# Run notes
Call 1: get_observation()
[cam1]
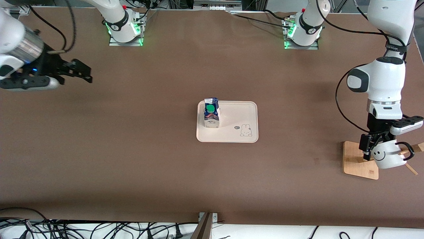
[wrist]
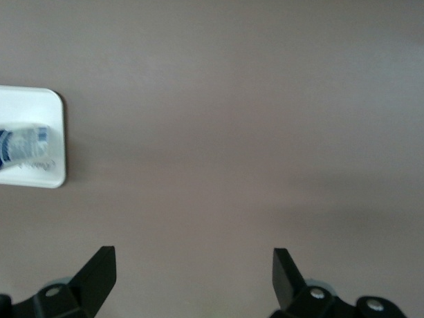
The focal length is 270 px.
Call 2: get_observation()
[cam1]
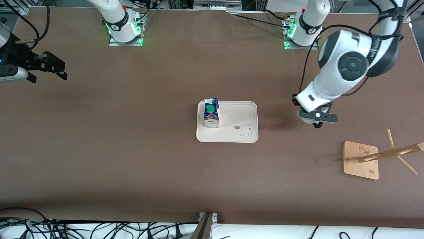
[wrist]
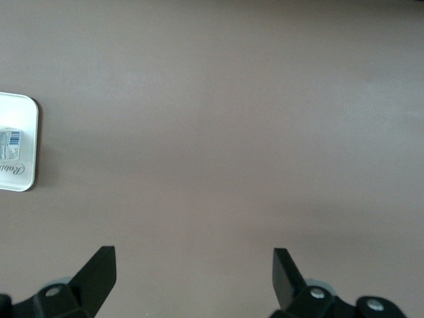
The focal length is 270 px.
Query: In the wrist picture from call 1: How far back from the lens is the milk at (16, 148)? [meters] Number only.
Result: 0.513
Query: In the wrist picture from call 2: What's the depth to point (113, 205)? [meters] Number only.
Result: 0.627
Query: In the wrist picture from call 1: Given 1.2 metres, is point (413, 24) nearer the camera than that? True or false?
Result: true
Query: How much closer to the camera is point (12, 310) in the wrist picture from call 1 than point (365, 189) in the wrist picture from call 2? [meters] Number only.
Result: 0.499
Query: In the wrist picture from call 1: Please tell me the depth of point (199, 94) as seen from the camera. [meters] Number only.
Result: 0.558
